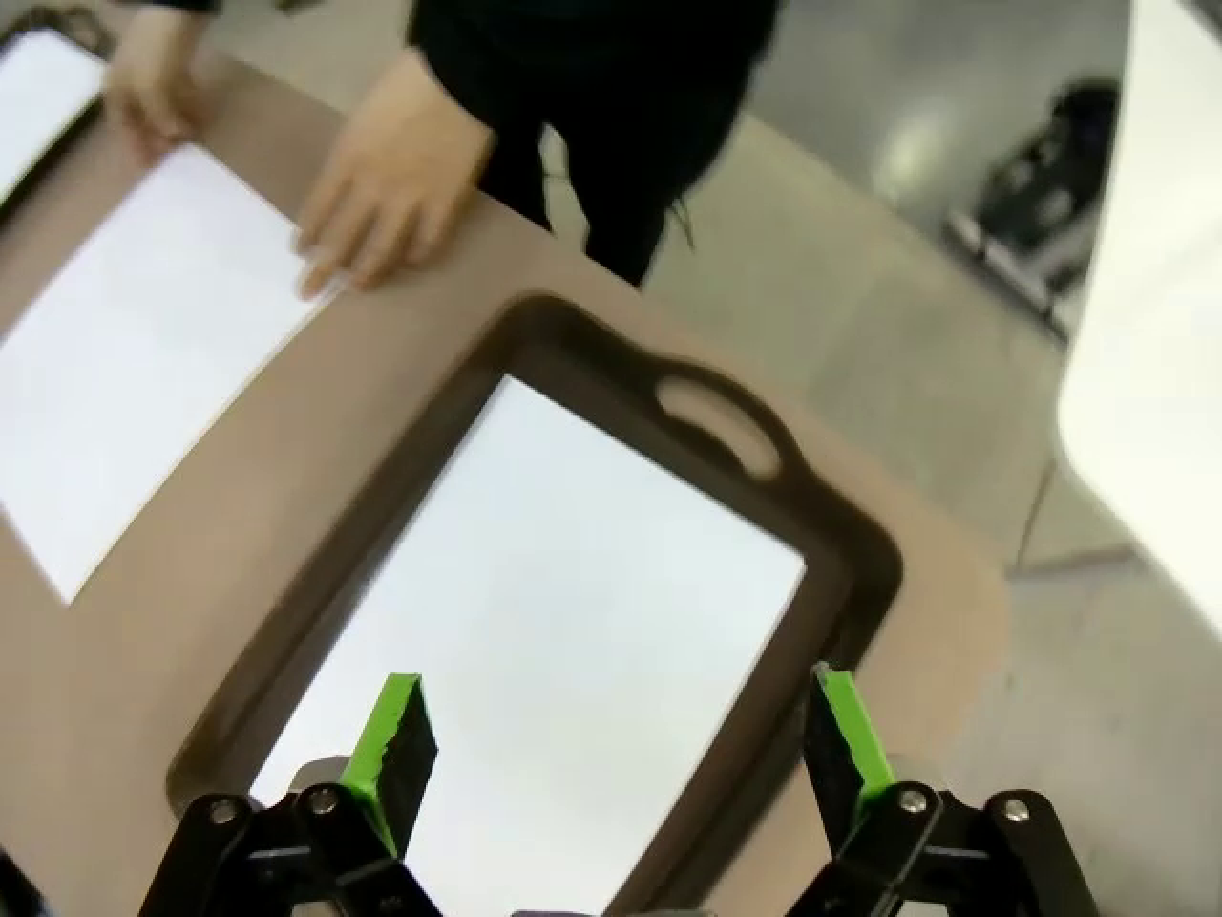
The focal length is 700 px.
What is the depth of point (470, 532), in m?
0.391
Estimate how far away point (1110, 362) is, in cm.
45.5
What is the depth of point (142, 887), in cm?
34.9
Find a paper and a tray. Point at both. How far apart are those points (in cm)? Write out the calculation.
Paper: pixel (583, 610), depth ≈ 37.7 cm
Tray: pixel (545, 342), depth ≈ 41.5 cm
Offset in the image plane ≈ 15.6 cm
Depth offset = 41.5 − 37.7 = 3.8 cm
Distance = √(offset in the image plane² + depth offset²) = √(15.6² + 3.8²) = 16.1 cm
